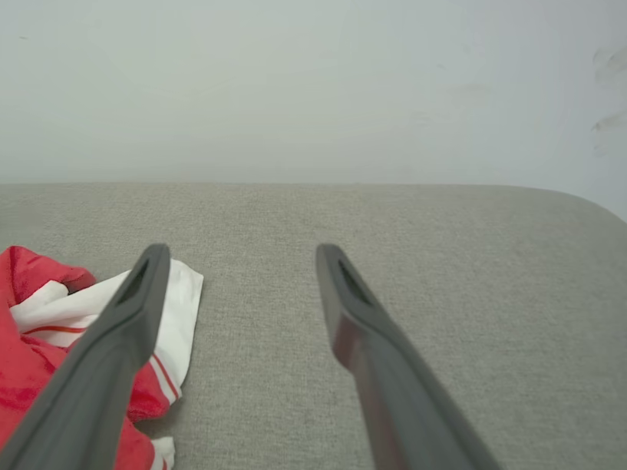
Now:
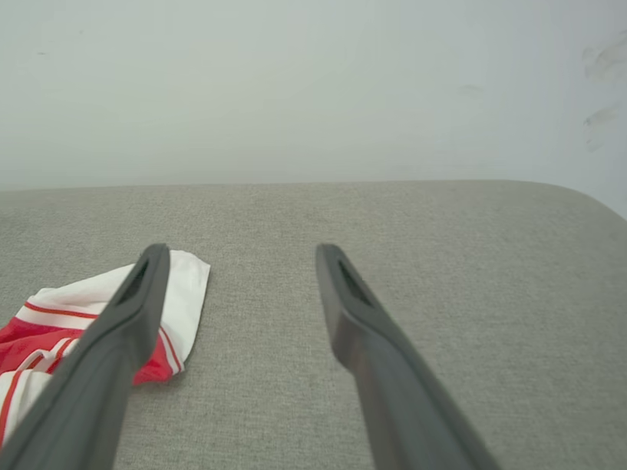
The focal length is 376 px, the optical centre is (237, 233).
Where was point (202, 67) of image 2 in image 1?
[194, 56]
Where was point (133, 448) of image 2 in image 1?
out of view
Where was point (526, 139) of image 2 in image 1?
[532, 143]
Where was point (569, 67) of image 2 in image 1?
[581, 69]
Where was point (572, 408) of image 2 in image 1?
[597, 452]
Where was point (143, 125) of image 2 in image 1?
[130, 117]
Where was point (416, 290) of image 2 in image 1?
[423, 310]
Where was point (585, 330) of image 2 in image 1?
[607, 359]
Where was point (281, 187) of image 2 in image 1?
[275, 188]
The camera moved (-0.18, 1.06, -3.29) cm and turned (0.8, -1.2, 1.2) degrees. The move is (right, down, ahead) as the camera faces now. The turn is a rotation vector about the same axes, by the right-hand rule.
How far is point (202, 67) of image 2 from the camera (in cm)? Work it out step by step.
Match in image 1: (194, 56)
Lens distortion: small
Corrected for the turn = (194, 56) rotated by (-0.8, 1.2, -1.2) degrees = (199, 64)
Parallax in x = 199 − 202 = -3 px, too small to triangulate
Depth ≈ 56.4 cm
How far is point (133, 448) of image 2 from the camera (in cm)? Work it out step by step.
Match in image 1: out of view, so can't triangulate
Depth ≈ 22.0 cm
